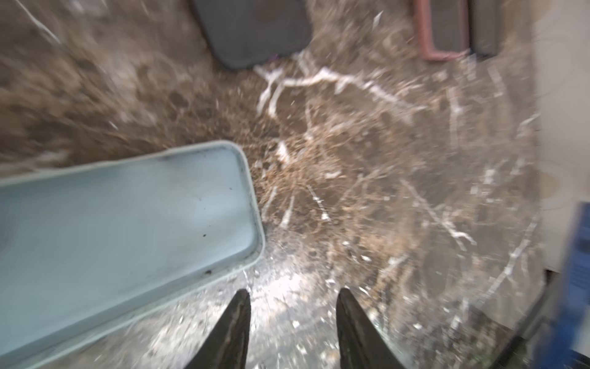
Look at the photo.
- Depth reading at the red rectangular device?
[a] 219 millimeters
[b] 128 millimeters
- [a] 219 millimeters
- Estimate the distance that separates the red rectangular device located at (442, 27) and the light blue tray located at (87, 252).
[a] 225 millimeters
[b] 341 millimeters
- [b] 341 millimeters
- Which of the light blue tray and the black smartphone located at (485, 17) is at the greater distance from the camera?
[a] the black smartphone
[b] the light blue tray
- [a] the black smartphone
